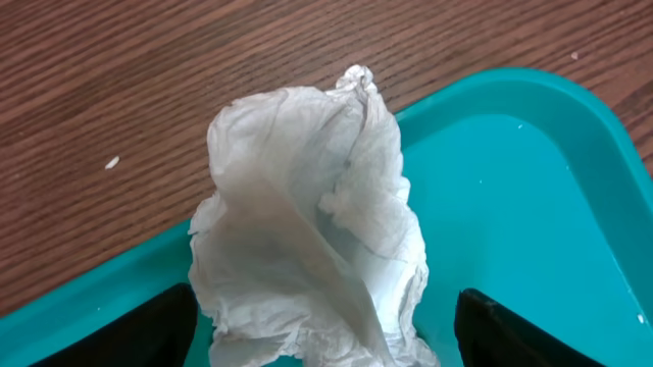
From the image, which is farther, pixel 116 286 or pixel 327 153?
pixel 116 286

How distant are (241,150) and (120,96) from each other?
0.250 feet

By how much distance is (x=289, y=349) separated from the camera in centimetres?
11.2

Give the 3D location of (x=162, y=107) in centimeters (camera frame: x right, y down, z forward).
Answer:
(-6.9, -3.2, 13.8)

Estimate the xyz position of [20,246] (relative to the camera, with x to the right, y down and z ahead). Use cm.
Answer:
(-12.8, 2.6, 13.7)

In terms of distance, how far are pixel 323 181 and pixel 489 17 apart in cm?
10.1

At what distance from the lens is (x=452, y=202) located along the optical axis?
134 mm

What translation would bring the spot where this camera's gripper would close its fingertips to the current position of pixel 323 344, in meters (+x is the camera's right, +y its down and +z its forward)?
(0.000, 0.020, 0.016)

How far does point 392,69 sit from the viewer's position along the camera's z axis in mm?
138

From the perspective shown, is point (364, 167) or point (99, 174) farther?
point (99, 174)

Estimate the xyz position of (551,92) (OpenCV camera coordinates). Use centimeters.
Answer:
(8.2, -3.4, 12.1)

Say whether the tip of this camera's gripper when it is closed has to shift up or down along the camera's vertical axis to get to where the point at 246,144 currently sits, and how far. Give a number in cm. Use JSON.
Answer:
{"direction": "up", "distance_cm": 4.6}

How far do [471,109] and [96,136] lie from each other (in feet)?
0.51

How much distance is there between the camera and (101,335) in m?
0.06

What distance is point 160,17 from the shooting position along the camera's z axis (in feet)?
0.45

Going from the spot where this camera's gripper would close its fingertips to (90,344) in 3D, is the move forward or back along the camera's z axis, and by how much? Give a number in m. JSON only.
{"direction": "back", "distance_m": 0.035}

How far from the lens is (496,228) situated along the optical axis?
0.442 feet

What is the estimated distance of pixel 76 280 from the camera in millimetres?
129

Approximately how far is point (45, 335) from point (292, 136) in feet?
0.43

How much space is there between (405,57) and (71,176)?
0.486 ft

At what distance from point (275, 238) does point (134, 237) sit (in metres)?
0.07

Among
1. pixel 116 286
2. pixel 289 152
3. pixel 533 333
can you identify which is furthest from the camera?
pixel 116 286

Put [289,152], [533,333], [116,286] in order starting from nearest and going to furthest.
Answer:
[533,333]
[289,152]
[116,286]

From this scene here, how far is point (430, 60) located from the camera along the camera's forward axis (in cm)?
13.8

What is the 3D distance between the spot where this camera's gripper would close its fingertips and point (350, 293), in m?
0.01

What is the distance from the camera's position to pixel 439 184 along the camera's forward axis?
13.4 centimetres
